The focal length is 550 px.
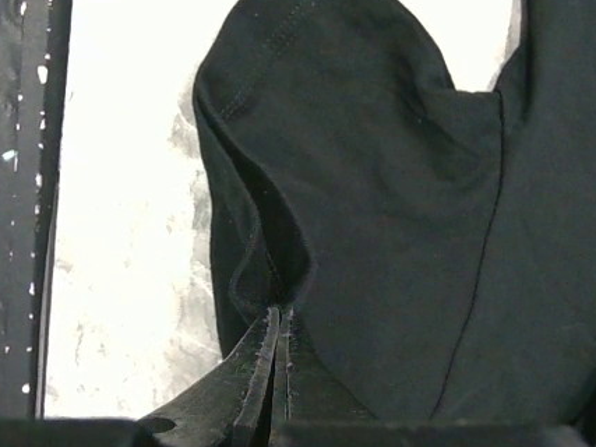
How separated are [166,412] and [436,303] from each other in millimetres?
181

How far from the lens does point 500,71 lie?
234mm

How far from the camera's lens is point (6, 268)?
0.206m

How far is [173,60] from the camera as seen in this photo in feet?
0.686

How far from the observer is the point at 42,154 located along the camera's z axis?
0.669 ft

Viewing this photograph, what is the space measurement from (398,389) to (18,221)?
0.173m

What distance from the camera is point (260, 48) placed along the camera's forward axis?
0.212 meters

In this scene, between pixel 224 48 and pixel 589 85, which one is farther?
pixel 589 85

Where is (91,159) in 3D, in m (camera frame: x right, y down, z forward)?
(-0.078, -0.024, 0.208)

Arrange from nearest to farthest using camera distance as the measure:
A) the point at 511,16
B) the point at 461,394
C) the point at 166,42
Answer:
the point at 166,42 < the point at 511,16 < the point at 461,394

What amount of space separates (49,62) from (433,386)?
20.8cm

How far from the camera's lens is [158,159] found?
213mm

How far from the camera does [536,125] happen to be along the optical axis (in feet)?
0.762

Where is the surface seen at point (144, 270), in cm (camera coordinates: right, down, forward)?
(-6.1, 1.9, 21.8)

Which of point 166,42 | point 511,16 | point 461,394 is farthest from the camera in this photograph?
point 461,394

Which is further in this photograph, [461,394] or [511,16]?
[461,394]

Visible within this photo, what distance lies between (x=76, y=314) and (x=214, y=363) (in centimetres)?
5.9

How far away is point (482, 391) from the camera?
25.6 cm

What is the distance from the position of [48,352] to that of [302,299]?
0.104 meters

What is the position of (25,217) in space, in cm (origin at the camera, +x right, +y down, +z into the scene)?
(-10.2, -0.2, 20.5)

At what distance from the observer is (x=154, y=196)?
0.215 metres

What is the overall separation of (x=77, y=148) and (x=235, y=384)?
14.7 cm
